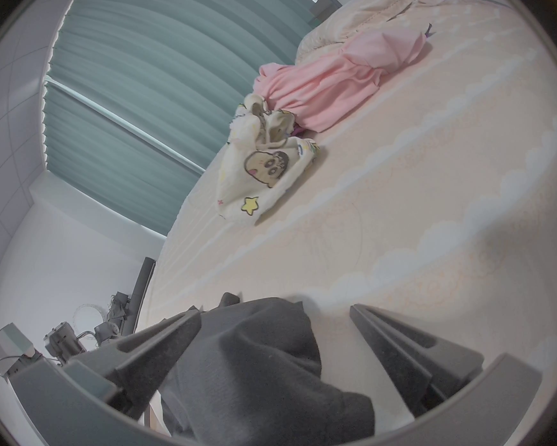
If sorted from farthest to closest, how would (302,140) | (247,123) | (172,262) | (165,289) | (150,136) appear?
(150,136) > (172,262) > (165,289) > (247,123) > (302,140)

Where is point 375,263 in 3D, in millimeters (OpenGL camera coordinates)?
(55, -22, -84)

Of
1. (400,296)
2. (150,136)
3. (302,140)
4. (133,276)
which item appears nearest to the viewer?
(400,296)

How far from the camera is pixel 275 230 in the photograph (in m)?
0.168

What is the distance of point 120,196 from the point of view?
1.711 m

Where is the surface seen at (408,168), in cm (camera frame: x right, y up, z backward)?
(8.7, 3.6, -9.1)

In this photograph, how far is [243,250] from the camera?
0.196 meters

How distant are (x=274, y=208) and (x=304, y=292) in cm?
10.4

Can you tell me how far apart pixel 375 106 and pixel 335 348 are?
0.214 metres

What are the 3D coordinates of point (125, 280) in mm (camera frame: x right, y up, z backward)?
(-2218, -825, -1759)

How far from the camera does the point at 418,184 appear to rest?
3.25 inches

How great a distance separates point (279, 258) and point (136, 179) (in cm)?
231.5

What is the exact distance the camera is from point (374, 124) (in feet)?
0.430

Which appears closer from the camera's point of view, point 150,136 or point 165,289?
point 165,289

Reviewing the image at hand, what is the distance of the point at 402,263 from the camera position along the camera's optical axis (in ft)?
0.240

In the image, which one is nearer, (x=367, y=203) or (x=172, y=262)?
(x=367, y=203)

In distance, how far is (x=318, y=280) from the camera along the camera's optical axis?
0.347ft

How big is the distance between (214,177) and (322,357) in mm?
708

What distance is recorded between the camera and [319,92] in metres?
0.159

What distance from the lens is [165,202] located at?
190.8 centimetres

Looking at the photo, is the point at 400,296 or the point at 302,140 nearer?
the point at 400,296

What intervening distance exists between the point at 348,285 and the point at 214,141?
1.688 m

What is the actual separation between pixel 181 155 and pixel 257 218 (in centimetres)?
174.7
